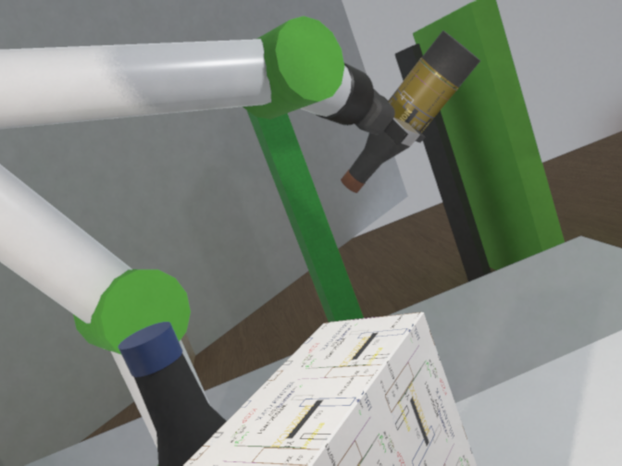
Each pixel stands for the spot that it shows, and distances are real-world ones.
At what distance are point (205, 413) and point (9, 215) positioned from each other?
0.253 m

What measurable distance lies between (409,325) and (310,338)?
5.6 centimetres

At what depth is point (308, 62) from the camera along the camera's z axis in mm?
558

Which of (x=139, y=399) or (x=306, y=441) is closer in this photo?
(x=306, y=441)

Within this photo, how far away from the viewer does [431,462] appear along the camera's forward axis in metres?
0.271

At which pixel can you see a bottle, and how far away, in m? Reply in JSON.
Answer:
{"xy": [416, 103], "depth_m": 0.740}

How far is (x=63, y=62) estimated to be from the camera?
0.483 metres

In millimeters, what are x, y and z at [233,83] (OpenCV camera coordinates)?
(-69, -134, 544)

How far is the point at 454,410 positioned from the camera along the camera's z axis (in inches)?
11.79

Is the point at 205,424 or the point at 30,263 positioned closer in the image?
the point at 205,424

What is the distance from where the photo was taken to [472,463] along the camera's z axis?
30.5cm

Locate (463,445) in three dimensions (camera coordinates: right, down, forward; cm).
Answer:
(7.6, 10.7, 30.0)

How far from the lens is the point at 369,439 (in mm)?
234

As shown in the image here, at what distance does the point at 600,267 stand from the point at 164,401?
0.613 metres

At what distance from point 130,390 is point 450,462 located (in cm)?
35.7

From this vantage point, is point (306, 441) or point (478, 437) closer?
point (306, 441)

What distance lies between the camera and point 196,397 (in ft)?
1.099

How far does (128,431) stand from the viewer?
2.626 feet
